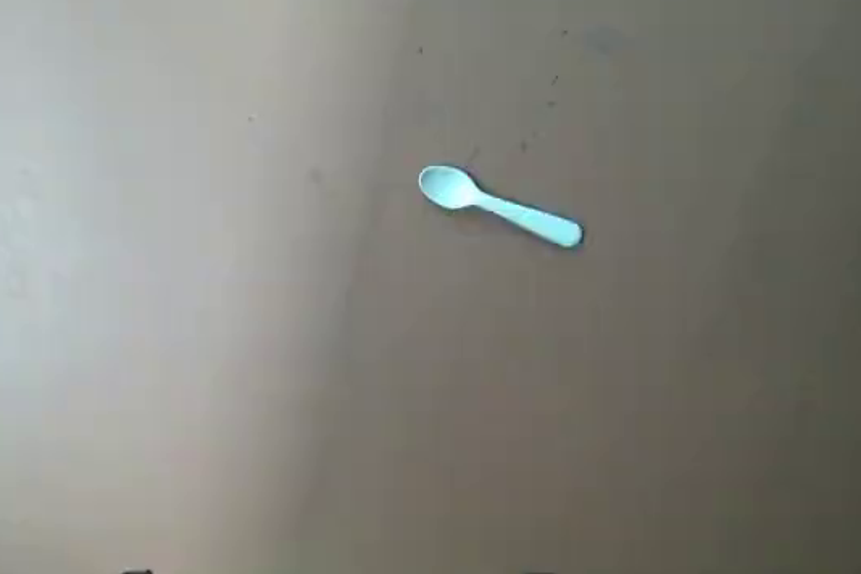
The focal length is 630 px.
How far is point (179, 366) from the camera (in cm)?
58.7
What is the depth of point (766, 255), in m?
0.58
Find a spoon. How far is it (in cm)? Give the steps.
Location: (499, 208)
Endpoints: (418, 177), (583, 232)
Apparent size = sqrt((583 - 418)**2 + (232 - 177)**2) = 174 px
Actual size ~ 16.0 cm
Distance = focal length * actual size / apparent size = 630 * 16.0 / 174 = 57.9 cm
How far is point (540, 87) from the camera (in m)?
0.54
